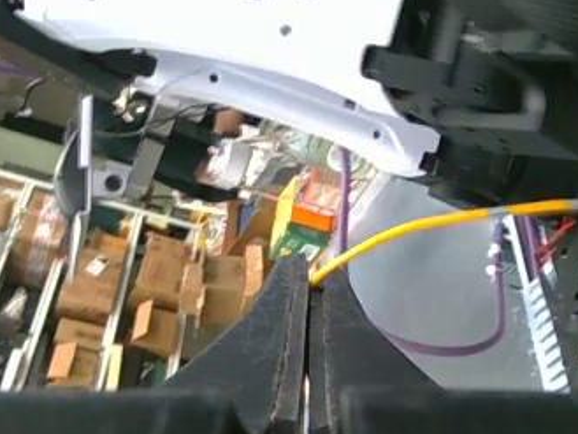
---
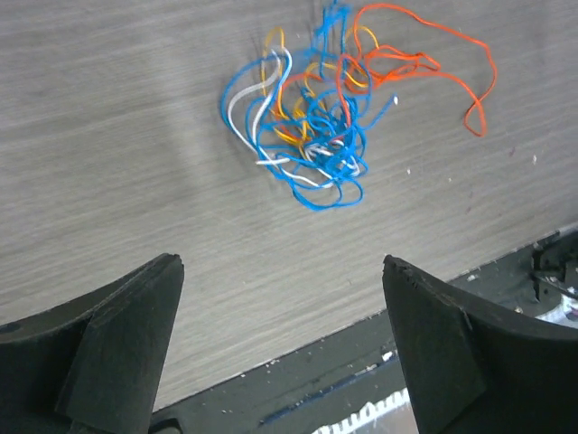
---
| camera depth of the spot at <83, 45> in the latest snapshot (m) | 0.206 |
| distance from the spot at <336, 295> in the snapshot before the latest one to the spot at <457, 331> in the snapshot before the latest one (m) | 0.543 |
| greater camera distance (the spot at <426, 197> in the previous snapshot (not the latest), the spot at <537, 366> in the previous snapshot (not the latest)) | spot at <426, 197> in the previous snapshot (not the latest) |
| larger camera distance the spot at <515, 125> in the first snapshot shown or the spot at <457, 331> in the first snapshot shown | spot at <457, 331> in the first snapshot shown |
